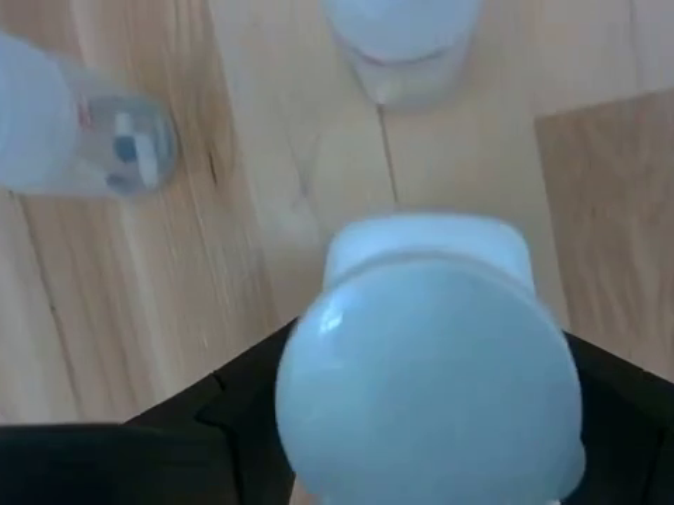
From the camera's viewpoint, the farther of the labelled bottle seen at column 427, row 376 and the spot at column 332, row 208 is the spot at column 332, row 208.
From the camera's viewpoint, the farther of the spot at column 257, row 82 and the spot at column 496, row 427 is the spot at column 257, row 82.
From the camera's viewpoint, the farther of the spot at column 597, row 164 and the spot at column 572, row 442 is the spot at column 597, row 164.
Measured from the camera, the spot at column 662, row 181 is 4.8 inches away.
